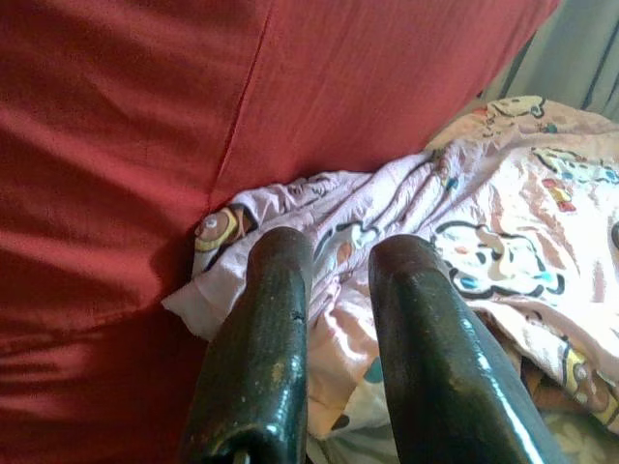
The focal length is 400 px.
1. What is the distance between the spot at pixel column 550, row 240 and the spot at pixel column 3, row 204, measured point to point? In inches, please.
28.9
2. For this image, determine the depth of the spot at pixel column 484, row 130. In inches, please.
40.0
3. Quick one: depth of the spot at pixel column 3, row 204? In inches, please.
10.3
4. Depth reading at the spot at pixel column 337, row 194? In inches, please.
22.5
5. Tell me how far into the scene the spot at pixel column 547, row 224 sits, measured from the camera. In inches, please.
27.7
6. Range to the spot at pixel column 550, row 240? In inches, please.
25.9
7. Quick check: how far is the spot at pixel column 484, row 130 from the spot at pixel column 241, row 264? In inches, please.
32.6
